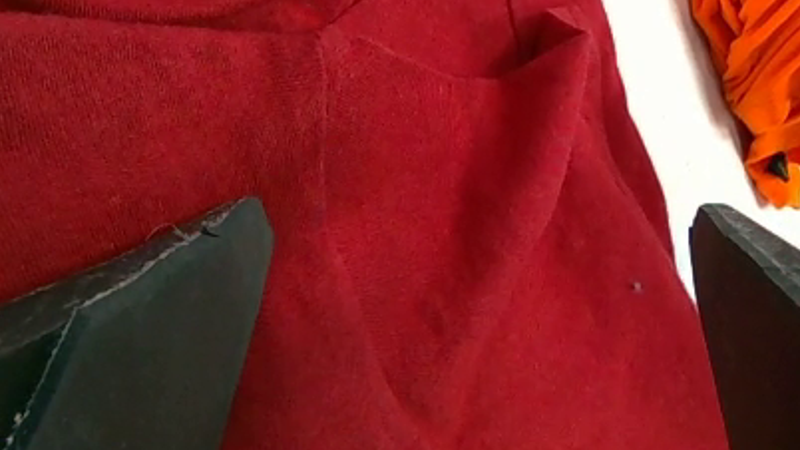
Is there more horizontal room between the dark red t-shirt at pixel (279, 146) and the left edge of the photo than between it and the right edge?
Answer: no
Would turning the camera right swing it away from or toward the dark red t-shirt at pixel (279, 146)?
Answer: away from
